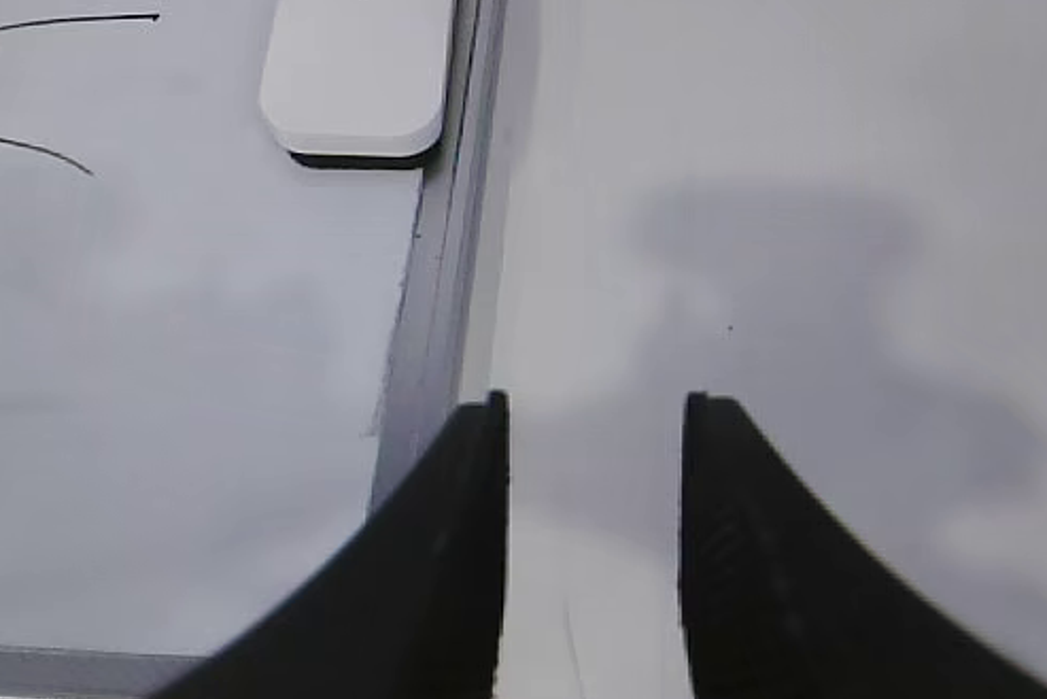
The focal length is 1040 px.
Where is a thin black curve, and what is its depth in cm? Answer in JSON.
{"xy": [109, 18], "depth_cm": 40.6}
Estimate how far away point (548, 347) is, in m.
0.345
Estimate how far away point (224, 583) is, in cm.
28.6
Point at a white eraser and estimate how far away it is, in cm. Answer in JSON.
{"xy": [357, 56], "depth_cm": 35.9}
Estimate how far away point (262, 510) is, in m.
0.297
